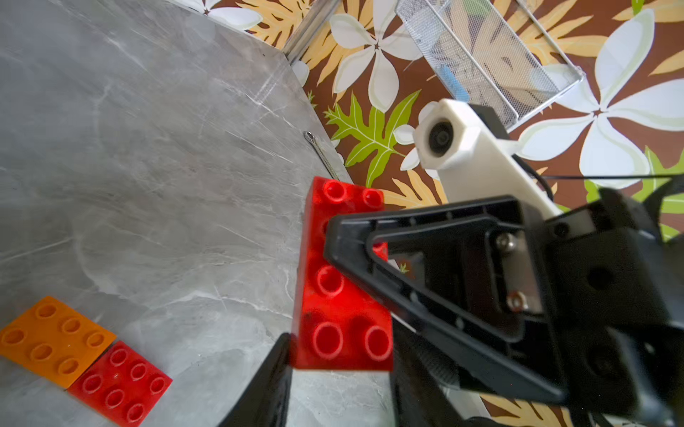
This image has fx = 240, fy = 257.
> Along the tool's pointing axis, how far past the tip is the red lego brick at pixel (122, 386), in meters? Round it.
roughly 0.03 meters
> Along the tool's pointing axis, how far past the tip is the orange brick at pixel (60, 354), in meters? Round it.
roughly 0.03 meters
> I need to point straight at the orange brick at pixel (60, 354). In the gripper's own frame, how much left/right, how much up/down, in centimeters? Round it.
left 17 centimeters, then down 5 centimeters
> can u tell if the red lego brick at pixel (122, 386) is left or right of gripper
left
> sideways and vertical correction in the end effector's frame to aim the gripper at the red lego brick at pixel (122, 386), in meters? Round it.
left 0.15 meters, then down 0.09 meters
